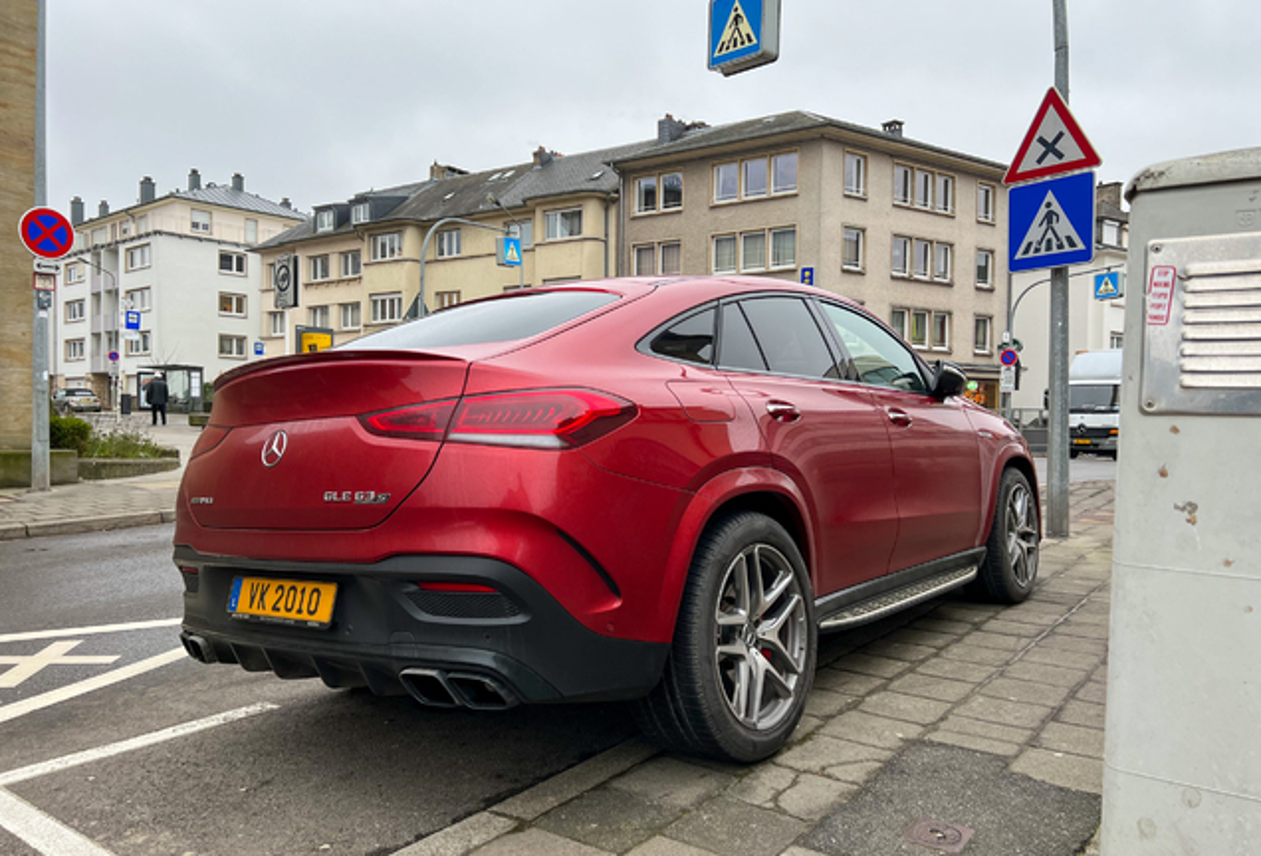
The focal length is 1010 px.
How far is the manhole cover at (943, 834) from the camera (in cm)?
265.4
